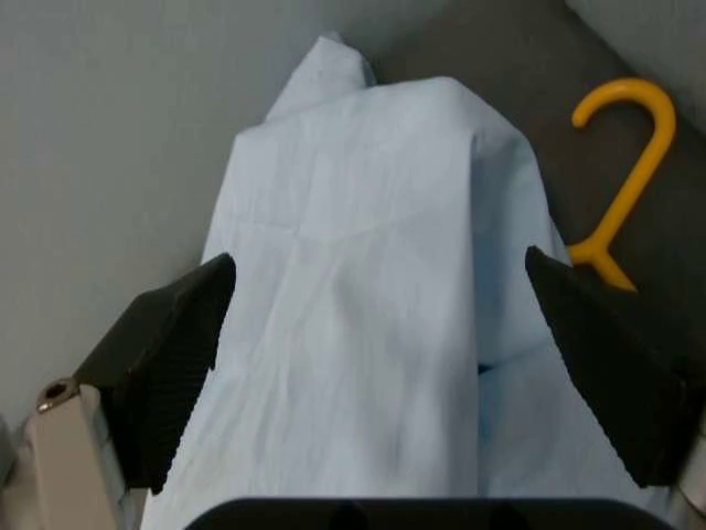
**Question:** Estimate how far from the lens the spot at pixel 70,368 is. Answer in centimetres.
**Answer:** about 65.6 cm

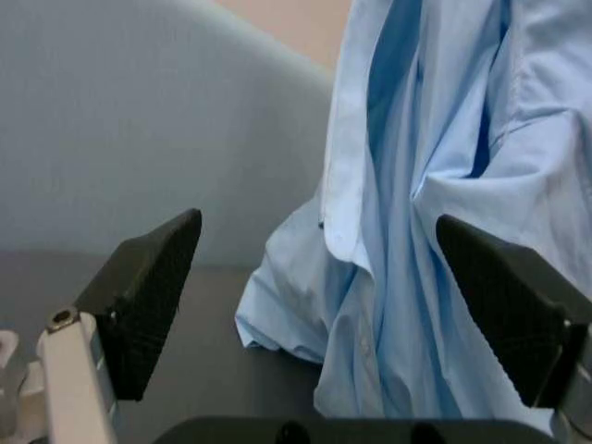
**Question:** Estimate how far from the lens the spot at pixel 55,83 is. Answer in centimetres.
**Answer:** about 42.1 cm

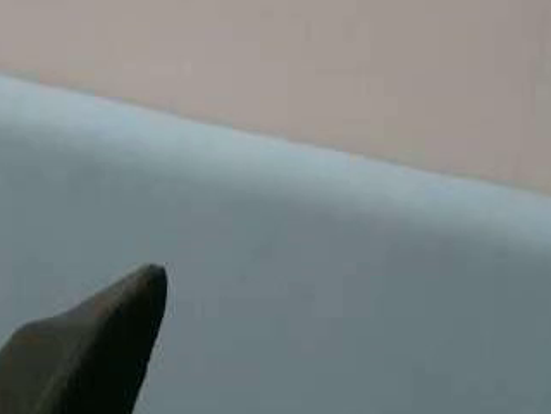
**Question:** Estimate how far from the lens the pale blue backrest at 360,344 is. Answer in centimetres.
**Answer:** about 68.0 cm

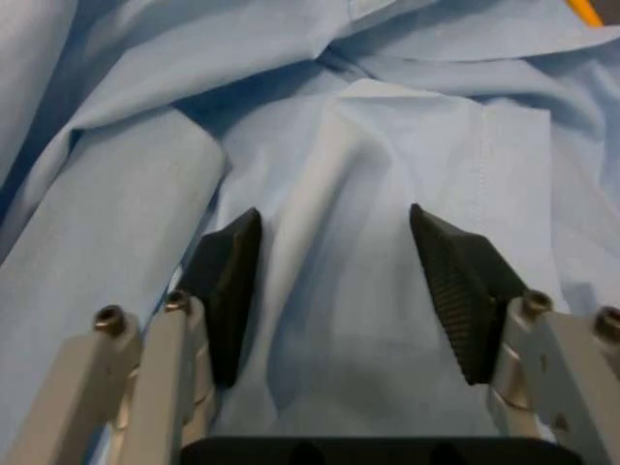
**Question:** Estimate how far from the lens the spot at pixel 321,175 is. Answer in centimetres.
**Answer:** about 14.9 cm

